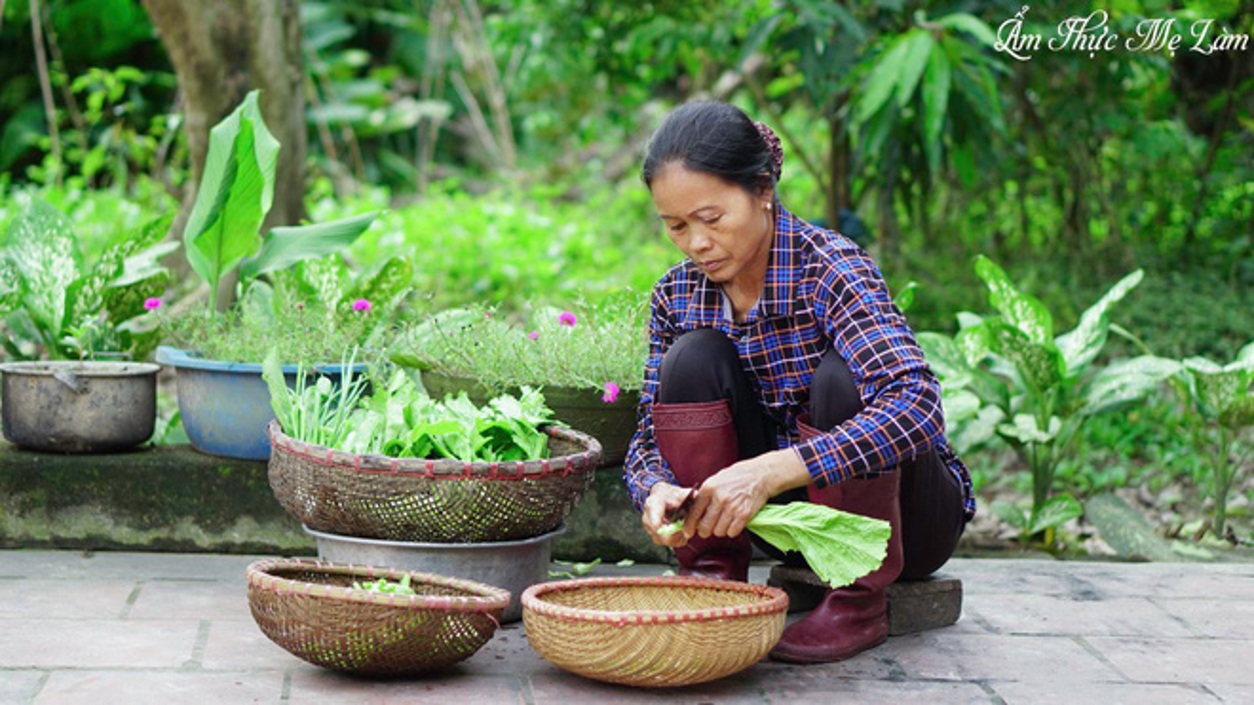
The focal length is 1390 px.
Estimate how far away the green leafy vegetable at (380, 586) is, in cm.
244.5
